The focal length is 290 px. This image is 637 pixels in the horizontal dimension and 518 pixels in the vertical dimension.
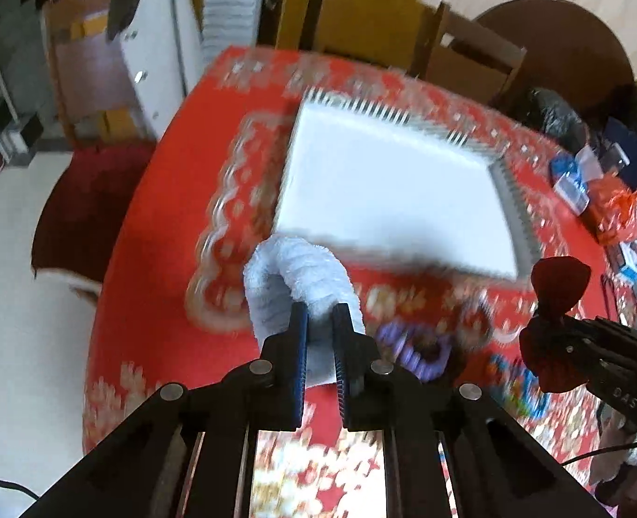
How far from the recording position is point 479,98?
0.843 m

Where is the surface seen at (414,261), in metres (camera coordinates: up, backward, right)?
(-0.003, -0.278, 0.096)

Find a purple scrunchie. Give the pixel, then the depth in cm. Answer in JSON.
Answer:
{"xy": [414, 350], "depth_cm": 21.9}

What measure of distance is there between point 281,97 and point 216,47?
2.518 feet

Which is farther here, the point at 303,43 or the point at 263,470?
the point at 303,43

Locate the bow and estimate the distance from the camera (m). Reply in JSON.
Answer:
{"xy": [555, 285], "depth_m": 0.155}

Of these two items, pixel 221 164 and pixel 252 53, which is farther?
pixel 252 53

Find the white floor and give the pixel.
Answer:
(3, 312)

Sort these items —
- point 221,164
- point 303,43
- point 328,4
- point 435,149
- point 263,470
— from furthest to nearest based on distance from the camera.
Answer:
point 303,43
point 328,4
point 435,149
point 221,164
point 263,470

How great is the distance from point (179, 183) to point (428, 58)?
0.875 meters

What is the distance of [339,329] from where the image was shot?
0.097 meters

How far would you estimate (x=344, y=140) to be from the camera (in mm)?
338

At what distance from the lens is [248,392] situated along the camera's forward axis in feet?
0.223

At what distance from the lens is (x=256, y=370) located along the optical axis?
7.4cm

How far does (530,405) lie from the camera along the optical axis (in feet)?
0.749

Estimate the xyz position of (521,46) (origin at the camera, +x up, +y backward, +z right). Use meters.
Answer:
(0.792, -0.661, 0.780)

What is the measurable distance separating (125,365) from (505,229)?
457mm

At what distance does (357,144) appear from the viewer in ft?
1.118

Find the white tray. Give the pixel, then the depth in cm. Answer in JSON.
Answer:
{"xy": [391, 186], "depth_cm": 31.9}

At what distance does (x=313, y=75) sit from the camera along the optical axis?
1.345ft

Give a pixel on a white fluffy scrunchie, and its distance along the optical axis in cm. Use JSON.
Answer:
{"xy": [293, 270], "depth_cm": 12.0}

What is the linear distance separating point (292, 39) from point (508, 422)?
44.04 inches
